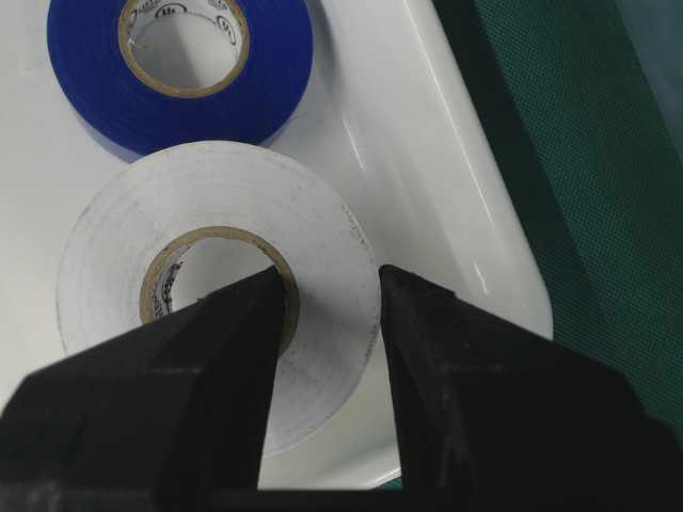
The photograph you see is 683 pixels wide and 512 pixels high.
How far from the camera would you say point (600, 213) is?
0.239 meters

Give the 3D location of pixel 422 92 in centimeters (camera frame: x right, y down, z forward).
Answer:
(2.4, -4.9, 19.3)

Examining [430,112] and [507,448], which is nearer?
[507,448]

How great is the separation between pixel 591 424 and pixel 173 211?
106 millimetres

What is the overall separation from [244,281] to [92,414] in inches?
2.56

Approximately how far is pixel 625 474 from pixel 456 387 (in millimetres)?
21

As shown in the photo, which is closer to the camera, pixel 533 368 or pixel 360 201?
pixel 533 368

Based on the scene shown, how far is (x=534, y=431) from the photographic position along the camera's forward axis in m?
0.078

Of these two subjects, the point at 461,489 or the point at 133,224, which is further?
the point at 133,224

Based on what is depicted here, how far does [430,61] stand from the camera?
0.618 ft

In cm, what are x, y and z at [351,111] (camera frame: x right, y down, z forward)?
(0.5, -4.9, 22.1)

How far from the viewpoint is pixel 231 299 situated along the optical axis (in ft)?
0.428

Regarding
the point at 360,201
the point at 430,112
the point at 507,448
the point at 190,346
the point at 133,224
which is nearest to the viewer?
the point at 507,448

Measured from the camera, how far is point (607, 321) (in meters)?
0.236

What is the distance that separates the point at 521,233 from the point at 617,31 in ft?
0.354

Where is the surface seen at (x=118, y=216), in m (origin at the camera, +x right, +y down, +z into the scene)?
(-0.049, -0.011, 0.154)

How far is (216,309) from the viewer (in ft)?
0.394

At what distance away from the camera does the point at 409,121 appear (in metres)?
0.202

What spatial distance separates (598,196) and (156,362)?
18.9 cm

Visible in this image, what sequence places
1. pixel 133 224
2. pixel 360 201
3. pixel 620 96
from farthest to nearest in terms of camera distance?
1. pixel 620 96
2. pixel 360 201
3. pixel 133 224

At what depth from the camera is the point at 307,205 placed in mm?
155

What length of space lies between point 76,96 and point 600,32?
0.178 metres

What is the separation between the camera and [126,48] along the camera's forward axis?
0.193 meters
